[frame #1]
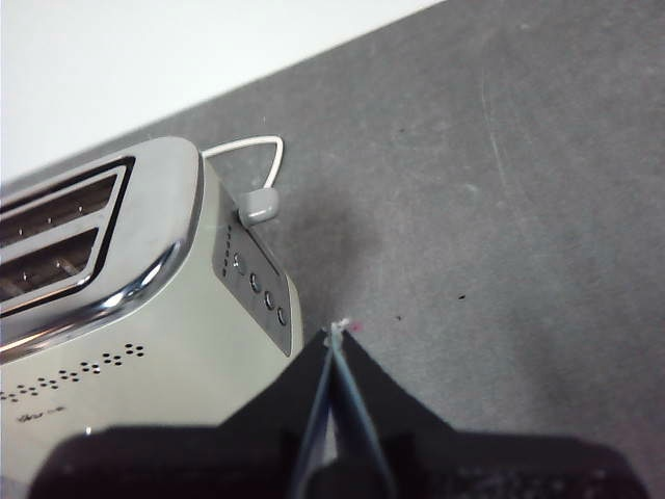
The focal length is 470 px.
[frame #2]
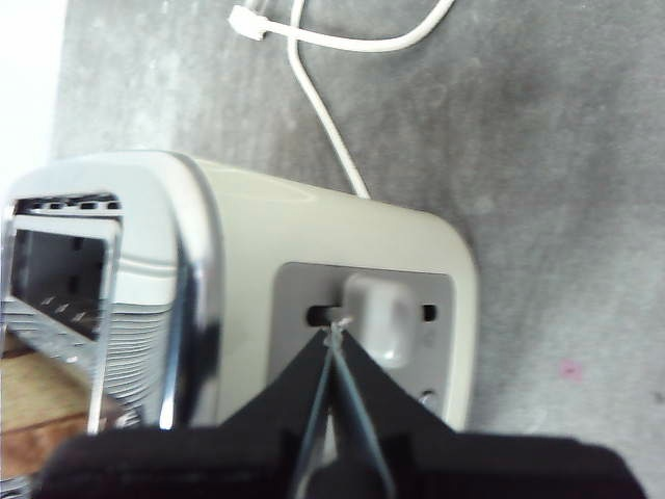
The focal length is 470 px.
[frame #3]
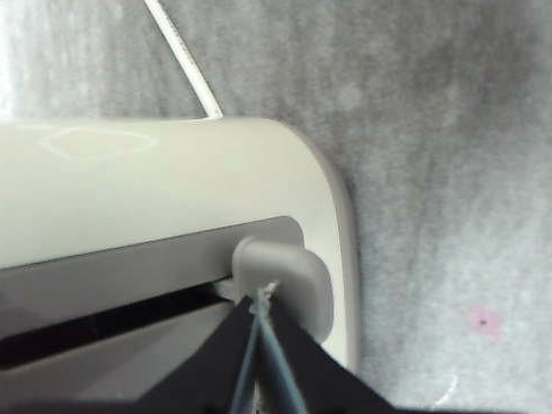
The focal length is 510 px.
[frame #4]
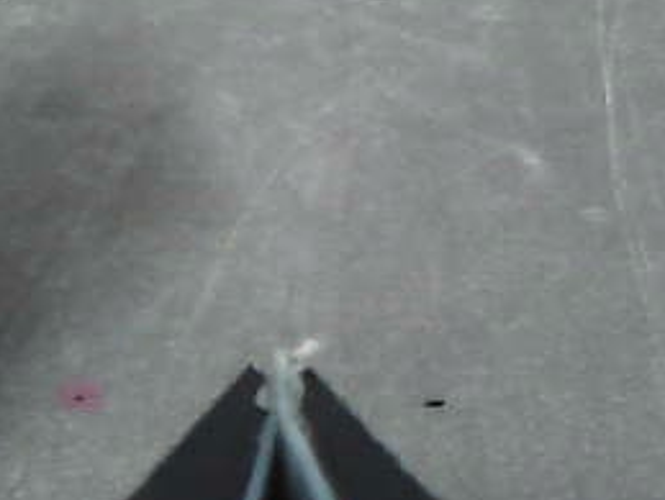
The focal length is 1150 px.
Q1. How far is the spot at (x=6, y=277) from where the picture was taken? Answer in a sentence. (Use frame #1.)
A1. The estimated depth of the spot at (x=6, y=277) from the camera is 0.288 m.

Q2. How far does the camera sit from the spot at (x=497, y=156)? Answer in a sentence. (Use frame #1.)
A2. Measured from the camera, the spot at (x=497, y=156) is 0.453 m away.

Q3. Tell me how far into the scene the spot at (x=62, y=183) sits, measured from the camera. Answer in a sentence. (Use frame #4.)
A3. The z-distance from the camera to the spot at (x=62, y=183) is 0.363 m.

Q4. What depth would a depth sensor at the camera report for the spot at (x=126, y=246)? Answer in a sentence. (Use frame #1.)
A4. Seen from the camera, the spot at (x=126, y=246) lies at a depth of 0.245 m.

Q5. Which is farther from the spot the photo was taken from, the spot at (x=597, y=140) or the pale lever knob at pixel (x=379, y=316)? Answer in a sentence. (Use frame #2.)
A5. Of the spot at (x=597, y=140) and the pale lever knob at pixel (x=379, y=316), the one farther from the camera is the spot at (x=597, y=140).

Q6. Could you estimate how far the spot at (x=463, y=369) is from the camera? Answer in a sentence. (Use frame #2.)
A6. The camera depth at the spot at (x=463, y=369) is 0.230 m.

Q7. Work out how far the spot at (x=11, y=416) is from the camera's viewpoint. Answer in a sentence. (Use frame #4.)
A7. The depth of the spot at (x=11, y=416) is 0.284 m.

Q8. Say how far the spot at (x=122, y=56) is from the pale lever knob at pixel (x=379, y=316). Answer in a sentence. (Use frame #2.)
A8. Taking depth into account, the spot at (x=122, y=56) and the pale lever knob at pixel (x=379, y=316) are 0.652 m apart.

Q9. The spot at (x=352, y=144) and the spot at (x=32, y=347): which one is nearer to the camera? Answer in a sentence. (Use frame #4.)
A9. Looking at the spot at (x=352, y=144) and the spot at (x=32, y=347), the camera sits closer to the spot at (x=32, y=347).

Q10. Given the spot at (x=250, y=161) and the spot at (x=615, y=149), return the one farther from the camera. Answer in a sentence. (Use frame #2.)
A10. From the camera's viewpoint, the farther of the spot at (x=250, y=161) and the spot at (x=615, y=149) is the spot at (x=250, y=161).

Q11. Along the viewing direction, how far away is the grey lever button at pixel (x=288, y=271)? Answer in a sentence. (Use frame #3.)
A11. The range from the camera to the grey lever button at pixel (x=288, y=271) is 0.134 m.

